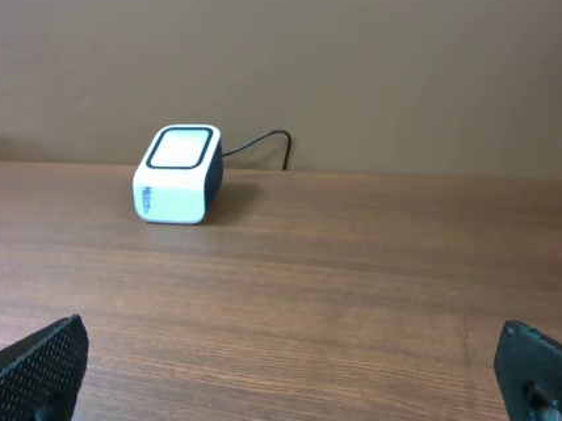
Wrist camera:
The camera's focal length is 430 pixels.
What is the remaining forward travel for the fingers to reach the white barcode scanner near (177, 180)? Use inches. Number only.

14.8

can u tell if the white barcode scanner near (177, 180) is left or right of gripper

left

